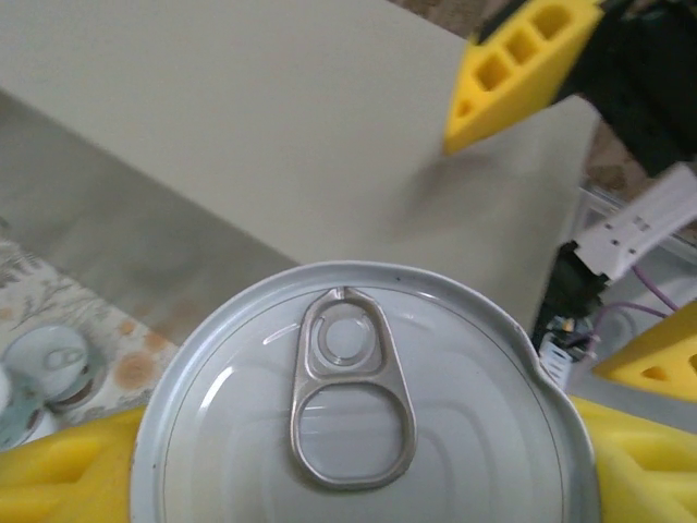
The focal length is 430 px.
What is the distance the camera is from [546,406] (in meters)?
0.068

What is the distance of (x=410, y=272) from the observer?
0.072 m

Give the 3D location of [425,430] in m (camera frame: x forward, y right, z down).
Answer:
(0.067, 0.012, 0.027)

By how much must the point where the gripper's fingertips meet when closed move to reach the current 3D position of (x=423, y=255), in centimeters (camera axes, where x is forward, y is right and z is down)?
(10.2, 3.1, -3.7)

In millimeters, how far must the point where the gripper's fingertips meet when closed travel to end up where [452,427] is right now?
31

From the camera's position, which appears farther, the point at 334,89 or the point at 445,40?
the point at 445,40

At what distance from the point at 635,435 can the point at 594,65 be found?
15.9cm

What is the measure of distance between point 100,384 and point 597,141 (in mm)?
790

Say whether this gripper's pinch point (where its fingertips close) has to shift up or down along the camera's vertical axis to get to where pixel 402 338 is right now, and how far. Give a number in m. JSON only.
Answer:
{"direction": "up", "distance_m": 0.022}

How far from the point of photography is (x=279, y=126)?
218 mm

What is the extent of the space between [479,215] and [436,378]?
0.158 meters

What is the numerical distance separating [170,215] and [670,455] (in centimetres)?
20.9

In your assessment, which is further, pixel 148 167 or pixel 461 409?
pixel 148 167

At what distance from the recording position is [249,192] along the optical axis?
0.195 meters

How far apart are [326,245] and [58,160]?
16.4 cm

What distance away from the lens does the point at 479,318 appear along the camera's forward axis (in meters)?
0.072

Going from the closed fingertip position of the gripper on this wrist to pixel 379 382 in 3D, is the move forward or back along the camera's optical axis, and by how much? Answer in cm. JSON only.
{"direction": "back", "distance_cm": 2.7}

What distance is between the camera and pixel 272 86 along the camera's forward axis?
23.1 centimetres

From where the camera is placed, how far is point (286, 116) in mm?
222

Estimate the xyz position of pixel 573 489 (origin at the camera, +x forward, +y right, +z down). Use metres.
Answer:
(0.065, 0.034, 0.035)

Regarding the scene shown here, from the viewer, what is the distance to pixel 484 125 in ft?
0.535

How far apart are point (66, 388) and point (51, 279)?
16.9 centimetres

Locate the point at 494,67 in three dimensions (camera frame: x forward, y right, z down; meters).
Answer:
(0.152, 0.051, -0.070)

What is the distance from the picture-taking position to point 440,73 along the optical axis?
0.263 metres

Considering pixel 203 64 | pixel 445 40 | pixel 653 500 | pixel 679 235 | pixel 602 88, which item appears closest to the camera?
pixel 653 500

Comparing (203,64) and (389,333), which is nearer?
(389,333)

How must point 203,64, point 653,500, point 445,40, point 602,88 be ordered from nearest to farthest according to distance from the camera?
1. point 653,500
2. point 602,88
3. point 203,64
4. point 445,40
